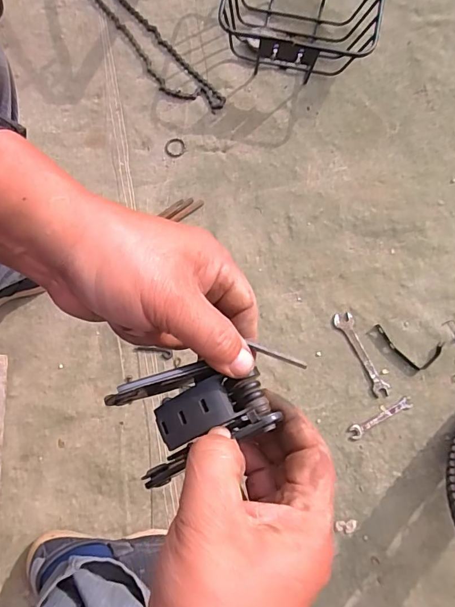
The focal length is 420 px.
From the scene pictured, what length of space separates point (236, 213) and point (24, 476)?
0.570 metres

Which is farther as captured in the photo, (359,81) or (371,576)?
(359,81)

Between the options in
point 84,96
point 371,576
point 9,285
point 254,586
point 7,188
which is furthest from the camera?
point 84,96

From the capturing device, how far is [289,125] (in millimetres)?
786

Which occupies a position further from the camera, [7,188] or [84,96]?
[84,96]

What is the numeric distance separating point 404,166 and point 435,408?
420mm

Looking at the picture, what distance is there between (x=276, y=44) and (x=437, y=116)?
13.11 inches

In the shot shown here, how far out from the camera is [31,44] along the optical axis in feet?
2.573

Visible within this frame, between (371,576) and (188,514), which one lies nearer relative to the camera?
(188,514)

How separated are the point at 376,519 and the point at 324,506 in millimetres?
582

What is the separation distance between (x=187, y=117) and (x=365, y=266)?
41.9 cm

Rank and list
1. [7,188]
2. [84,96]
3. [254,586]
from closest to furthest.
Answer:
[254,586] → [7,188] → [84,96]

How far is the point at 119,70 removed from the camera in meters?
0.786

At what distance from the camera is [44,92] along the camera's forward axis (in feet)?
2.543

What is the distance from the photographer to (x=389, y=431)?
723mm

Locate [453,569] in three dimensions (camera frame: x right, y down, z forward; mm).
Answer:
(341, 410, 698)

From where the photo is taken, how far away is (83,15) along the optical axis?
79.7 centimetres

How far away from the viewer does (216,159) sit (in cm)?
77.0

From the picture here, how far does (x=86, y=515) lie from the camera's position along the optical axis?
0.658 metres

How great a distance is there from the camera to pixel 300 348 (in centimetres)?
73.4

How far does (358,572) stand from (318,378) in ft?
0.980

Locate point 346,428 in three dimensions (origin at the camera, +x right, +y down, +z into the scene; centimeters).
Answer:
(18.8, 20.4, 71.6)

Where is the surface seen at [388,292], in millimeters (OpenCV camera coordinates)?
(270, -19, 761)
